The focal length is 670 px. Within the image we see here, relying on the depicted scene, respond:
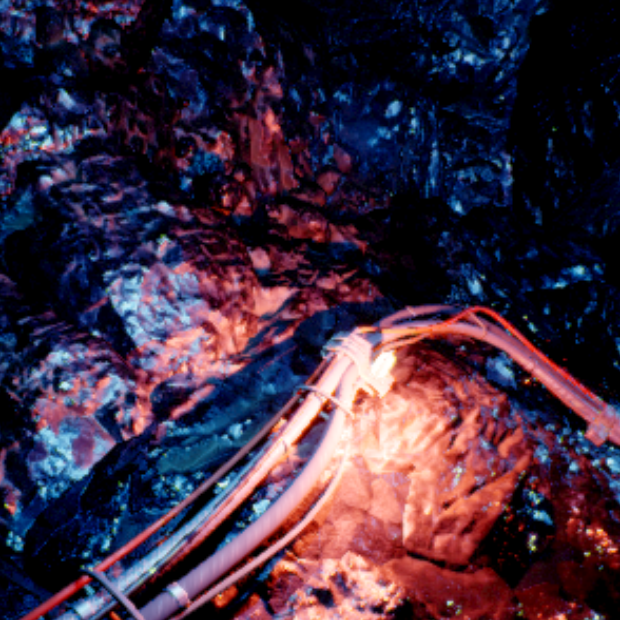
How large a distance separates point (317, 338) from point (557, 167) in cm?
385

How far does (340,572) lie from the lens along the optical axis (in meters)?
2.62

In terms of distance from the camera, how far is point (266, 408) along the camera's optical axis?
310 cm

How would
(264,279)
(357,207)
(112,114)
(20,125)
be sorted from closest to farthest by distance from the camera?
1. (20,125)
2. (112,114)
3. (264,279)
4. (357,207)

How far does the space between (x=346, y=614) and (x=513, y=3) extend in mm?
4550

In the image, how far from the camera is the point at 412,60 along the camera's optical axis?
5022 millimetres

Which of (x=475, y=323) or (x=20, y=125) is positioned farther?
(x=475, y=323)

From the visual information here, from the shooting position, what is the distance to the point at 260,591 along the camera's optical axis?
2.44 metres

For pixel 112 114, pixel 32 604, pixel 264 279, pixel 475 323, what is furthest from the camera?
pixel 475 323

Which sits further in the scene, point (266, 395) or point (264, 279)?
point (264, 279)

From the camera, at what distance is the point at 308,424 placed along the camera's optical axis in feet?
10.5

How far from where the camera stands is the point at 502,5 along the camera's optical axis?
5162mm

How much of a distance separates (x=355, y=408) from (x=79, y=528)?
1387mm

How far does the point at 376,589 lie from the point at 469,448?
1160mm

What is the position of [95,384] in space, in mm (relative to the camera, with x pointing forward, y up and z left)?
(2786, -317, 906)

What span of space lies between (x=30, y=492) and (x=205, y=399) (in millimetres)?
884

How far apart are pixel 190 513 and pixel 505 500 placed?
1.63 meters

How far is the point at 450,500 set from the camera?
3240 mm

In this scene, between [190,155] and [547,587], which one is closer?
[547,587]

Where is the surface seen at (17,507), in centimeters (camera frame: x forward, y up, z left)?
(241, -73, 108)

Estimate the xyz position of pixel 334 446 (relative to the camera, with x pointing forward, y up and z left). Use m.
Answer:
(2.93, -0.60, -0.10)

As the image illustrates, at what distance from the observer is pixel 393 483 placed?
316 cm

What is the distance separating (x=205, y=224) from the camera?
3599mm
